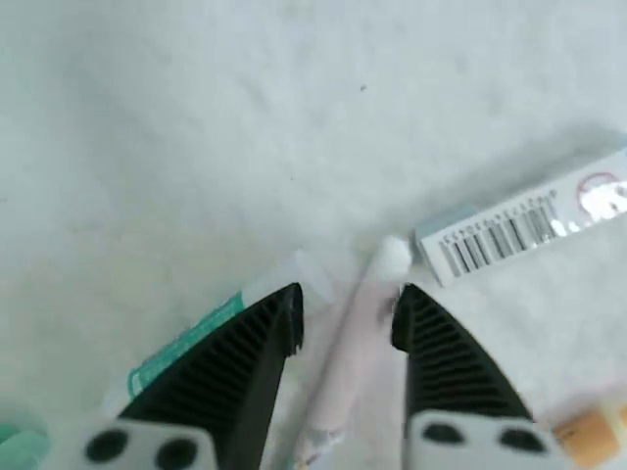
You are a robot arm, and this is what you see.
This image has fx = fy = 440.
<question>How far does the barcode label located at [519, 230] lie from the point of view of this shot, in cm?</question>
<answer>The camera is 13 cm from the barcode label located at [519, 230].</answer>
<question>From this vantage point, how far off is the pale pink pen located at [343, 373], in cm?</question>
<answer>I'd estimate 15 cm.</answer>
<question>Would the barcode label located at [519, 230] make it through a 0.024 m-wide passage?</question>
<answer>Yes.</answer>
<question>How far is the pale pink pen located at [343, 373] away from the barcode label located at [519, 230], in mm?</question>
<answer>Approximately 73 mm.</answer>
